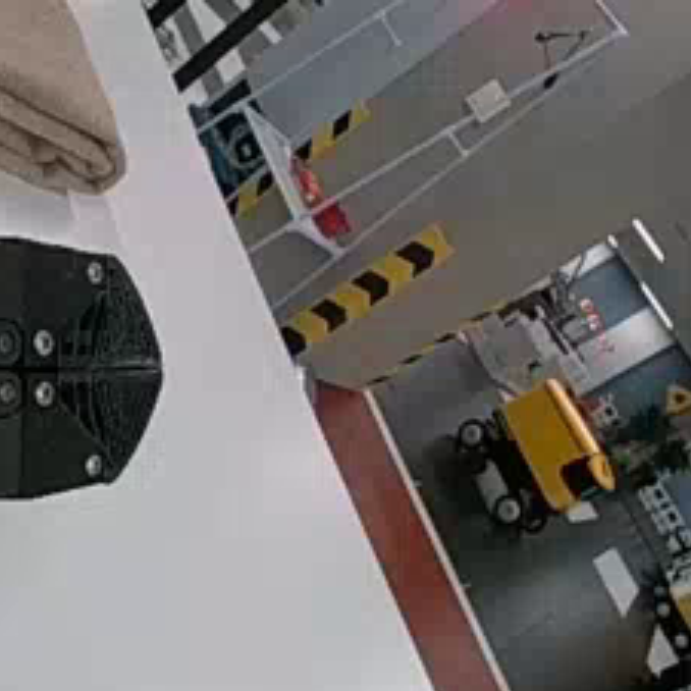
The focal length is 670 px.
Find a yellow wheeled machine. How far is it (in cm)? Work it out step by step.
Pixel: (533, 450)
Edges: (507, 405), (561, 508)
Apparent size = √((561 - 507)² + (508 - 405)²) = 116 px
Physical size ≈ 70.0 cm
Distance = focal length × physical size / apparent size = 670 × 70.0 / 116 = 404.3 cm
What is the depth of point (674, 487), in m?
11.73
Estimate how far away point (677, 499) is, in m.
11.69
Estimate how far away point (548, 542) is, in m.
5.09
